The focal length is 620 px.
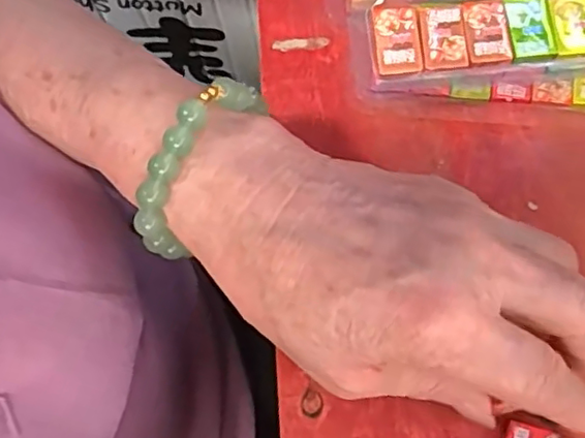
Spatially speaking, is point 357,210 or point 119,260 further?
point 119,260

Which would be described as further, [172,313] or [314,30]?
[172,313]

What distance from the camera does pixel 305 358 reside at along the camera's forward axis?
0.641 feet

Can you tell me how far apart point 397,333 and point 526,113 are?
0.416 ft

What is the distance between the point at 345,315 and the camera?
180 millimetres

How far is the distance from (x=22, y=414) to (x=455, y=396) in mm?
157

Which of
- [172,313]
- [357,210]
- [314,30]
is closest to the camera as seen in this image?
[357,210]

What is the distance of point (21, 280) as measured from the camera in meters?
0.23

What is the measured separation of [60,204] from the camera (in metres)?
0.26

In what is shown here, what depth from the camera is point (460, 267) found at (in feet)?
0.57

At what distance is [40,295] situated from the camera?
239mm

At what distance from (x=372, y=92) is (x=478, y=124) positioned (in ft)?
0.15

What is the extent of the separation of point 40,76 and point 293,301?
0.418ft

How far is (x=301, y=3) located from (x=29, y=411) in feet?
0.64

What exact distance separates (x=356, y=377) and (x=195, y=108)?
98 millimetres

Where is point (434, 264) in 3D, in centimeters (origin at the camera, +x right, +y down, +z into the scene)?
(4.1, 1.3, 17.6)

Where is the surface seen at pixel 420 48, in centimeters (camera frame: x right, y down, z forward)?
(4.8, -6.4, 22.8)

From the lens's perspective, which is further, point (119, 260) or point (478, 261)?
point (119, 260)

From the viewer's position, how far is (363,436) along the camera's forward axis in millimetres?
231

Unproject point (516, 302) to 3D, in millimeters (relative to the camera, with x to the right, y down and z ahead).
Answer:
(67, 25, 184)

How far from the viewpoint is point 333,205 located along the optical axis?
0.19m

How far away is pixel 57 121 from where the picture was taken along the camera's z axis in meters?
0.23

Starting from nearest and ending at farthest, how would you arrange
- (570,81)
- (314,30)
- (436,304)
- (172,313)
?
(436,304), (570,81), (314,30), (172,313)
